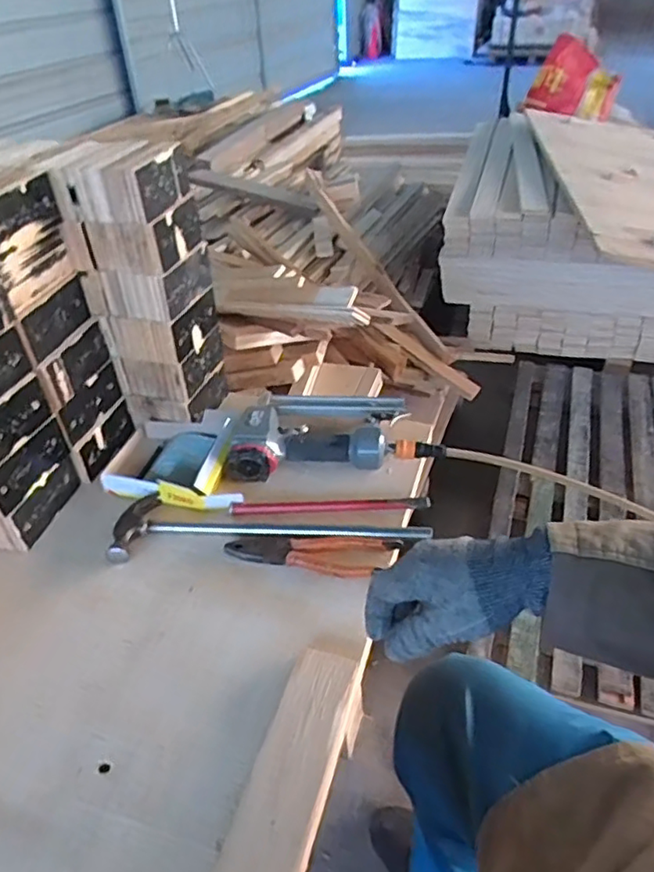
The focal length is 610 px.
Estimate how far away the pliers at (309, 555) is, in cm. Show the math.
Opposite edges: (225, 553), (392, 559)
Actual span across the view ~ 18.4 cm
Apparent span = sqrt((392 - 225)**2 + (559 - 553)**2) = 167 px
Depth = focal length * actual span / apparent span = 610 * 18.4 / 167 = 67.2 cm
